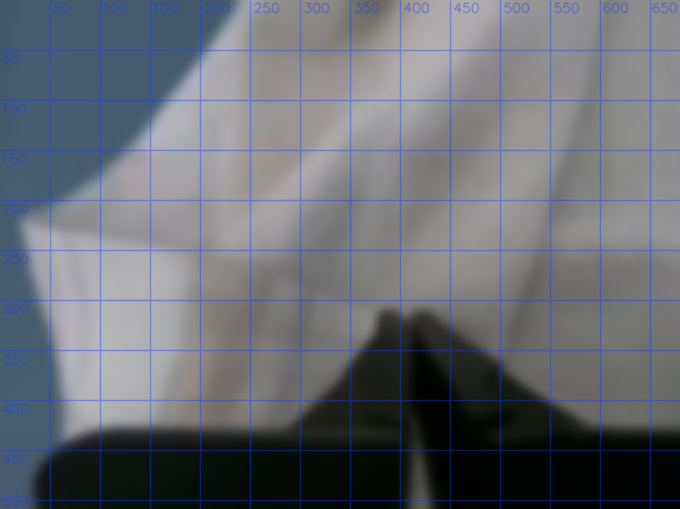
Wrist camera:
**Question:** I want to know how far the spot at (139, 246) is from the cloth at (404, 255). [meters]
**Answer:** 0.085

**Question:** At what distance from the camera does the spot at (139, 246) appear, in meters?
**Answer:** 0.149

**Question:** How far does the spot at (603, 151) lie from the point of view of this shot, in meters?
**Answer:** 0.114

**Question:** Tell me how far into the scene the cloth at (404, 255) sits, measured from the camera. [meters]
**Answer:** 0.122

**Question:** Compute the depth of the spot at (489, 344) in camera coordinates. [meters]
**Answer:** 0.111

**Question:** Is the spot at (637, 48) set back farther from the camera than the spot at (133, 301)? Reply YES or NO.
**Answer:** NO

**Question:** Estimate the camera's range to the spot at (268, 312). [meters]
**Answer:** 0.126

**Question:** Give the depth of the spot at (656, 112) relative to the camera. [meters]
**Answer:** 0.113

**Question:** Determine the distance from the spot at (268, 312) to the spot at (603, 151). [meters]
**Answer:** 0.098

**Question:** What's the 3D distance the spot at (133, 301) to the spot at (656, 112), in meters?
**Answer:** 0.157

